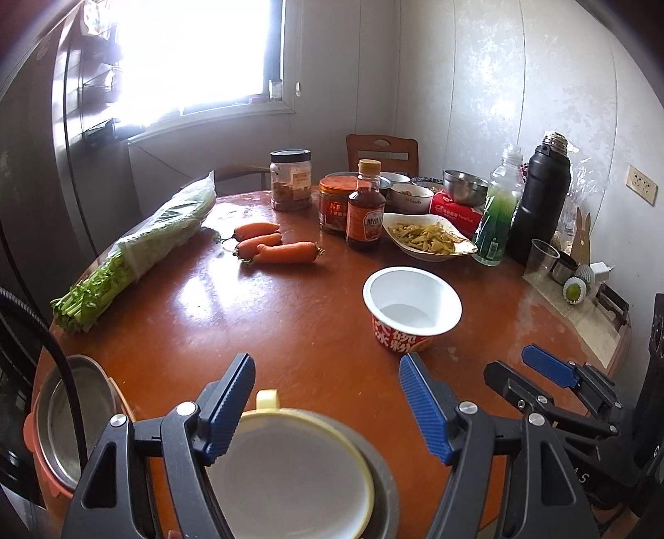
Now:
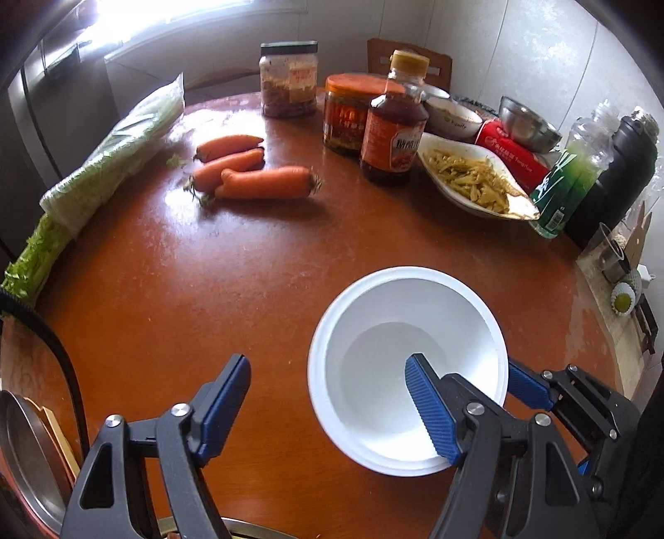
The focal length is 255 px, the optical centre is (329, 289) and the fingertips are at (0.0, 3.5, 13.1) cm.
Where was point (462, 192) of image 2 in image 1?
[417, 247]
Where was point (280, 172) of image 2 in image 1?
[296, 245]
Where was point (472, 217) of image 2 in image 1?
[427, 263]
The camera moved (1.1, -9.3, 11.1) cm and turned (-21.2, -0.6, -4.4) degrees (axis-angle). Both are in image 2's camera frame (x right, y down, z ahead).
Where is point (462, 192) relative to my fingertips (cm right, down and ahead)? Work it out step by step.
In image 1: (417, 247)
Lens distortion: too large to triangulate
Depth by eye: about 25.0 cm
Right of the camera: about 15.4 cm
Down from the camera: about -11.3 cm
From the fingertips = (right, down, depth) - fingertips = (15.4, -11.3, 25.0) - (0.0, 3.5, 13.1) = (15.4, -14.8, 11.9) cm
Between the fingers? no
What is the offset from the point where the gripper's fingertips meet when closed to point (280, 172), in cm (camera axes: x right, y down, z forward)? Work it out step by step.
In image 1: (296, 245)
Lens distortion: too large to triangulate
Depth by eye: about 21.5 cm
Right of the camera: about -4.5 cm
Down from the camera: about -10.9 cm
From the fingertips = (right, down, depth) - fingertips = (-4.5, -10.9, 21.5) - (0.0, 3.5, 13.1) = (-4.5, -14.4, 8.4) cm
Between the fingers? no
